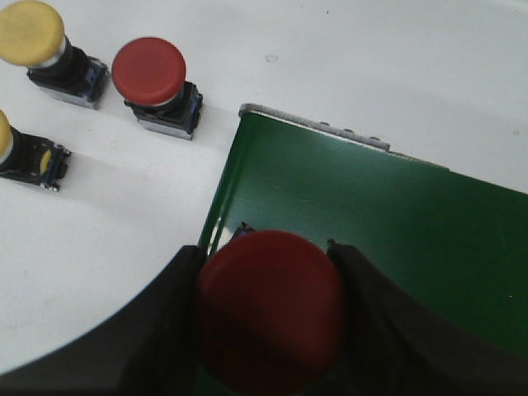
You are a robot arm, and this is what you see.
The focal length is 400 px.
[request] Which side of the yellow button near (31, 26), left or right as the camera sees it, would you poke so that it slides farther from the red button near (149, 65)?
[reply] right
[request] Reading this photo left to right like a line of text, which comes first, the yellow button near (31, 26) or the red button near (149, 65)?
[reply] the yellow button
